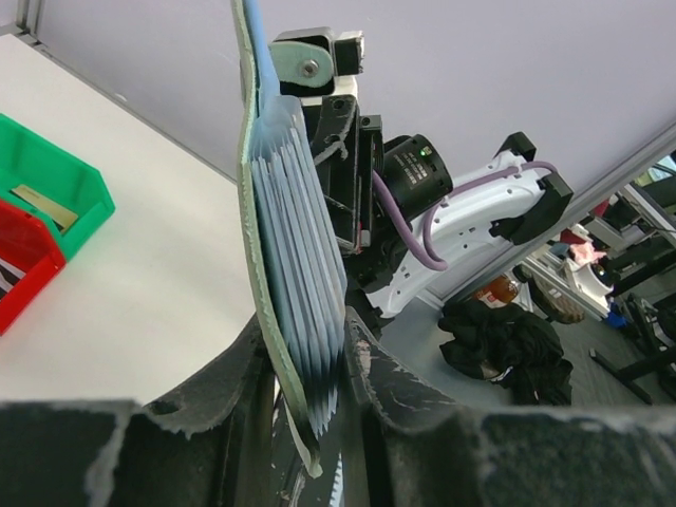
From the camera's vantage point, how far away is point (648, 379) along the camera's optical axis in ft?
11.497

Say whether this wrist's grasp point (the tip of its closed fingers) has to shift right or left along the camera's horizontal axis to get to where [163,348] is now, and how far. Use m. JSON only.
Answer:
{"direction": "left", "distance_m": 0.221}

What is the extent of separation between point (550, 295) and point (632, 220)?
1.846 feet

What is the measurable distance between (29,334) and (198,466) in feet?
1.898

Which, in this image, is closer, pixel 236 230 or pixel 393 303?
pixel 393 303

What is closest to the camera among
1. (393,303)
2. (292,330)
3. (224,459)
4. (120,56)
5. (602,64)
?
(224,459)

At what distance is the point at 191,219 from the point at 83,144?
0.685 feet

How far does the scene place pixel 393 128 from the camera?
830mm

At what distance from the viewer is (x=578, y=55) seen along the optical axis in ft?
2.327

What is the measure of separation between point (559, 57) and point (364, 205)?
1.961 ft

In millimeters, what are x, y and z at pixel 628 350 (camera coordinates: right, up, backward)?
(2259, -753, -3658)

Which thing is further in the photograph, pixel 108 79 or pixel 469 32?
pixel 108 79

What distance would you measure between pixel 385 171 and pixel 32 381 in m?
0.438

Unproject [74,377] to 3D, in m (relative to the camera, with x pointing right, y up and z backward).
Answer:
(-0.302, -0.142, -0.504)

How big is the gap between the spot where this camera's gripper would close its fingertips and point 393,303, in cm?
49.3

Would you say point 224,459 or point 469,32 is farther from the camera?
point 469,32

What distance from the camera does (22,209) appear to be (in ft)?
1.651

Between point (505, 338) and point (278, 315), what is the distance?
92.1 centimetres

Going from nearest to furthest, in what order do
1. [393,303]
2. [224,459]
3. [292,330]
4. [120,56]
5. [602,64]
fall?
[224,459], [292,330], [393,303], [602,64], [120,56]

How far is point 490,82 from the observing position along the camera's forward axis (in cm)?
75.4

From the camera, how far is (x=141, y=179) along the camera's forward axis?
0.744m

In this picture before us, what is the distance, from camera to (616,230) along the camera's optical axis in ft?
3.326

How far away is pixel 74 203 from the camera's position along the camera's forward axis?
0.627 m

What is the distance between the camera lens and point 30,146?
58.5 cm

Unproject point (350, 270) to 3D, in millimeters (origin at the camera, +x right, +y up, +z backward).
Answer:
(10, -16, -414)

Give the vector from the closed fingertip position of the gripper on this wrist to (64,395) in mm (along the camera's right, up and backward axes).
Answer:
(-293, -139, -339)

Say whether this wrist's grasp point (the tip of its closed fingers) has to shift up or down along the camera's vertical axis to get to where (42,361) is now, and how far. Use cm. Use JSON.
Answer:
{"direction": "down", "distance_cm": 10.3}
